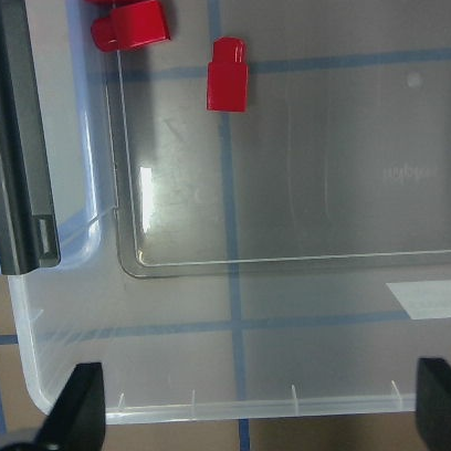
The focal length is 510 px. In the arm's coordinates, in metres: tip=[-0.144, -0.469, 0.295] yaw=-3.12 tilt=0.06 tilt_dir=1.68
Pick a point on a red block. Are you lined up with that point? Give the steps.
Red block: pixel (228, 70)
Going straight down, the gripper lands at: (231, 195)
Error right in the image ≈ -0.003 m
Error up in the image ≈ 0.105 m
Image right, in the arm's axes = (cos(yaw), sin(yaw)) = (cos(-3.12), sin(-3.12)) = (-1.000, -0.022)
Image up, in the arm's axes = (-sin(yaw), cos(yaw)) = (0.022, -1.000)
Move = error right × image right + error up × image up = -0.003 × (-1.000, -0.022) + 0.105 × (0.022, -1.000) = (0.005, -0.105) m
Goal = tip + move = (-0.144, -0.469) + (0.005, -0.105) = (-0.139, -0.574) m
Distance to move = √(0.005² + (-0.105)²) = 0.105 m
Lined up (within 0.02 m)? 0.105 ≥ 0.02, so no
